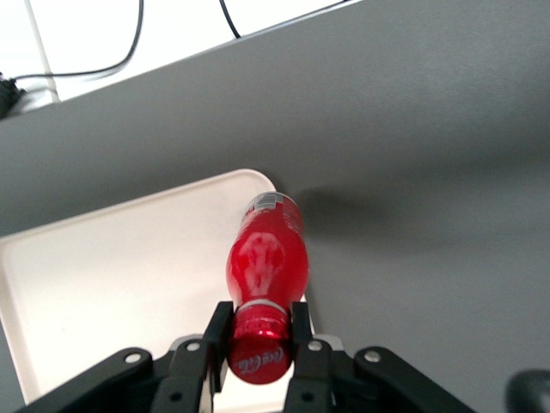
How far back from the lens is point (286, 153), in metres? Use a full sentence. Point (286, 153) sits 0.352 metres from the camera.
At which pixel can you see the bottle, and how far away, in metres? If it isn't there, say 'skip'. (265, 258), 0.175 metres
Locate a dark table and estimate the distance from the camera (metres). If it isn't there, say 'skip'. (430, 172), 0.333 metres
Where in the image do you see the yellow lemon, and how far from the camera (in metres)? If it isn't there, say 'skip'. skip
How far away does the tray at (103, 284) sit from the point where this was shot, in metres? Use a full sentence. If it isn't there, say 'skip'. The distance from the camera to the tray at (103, 284) comes out to 0.392 metres.
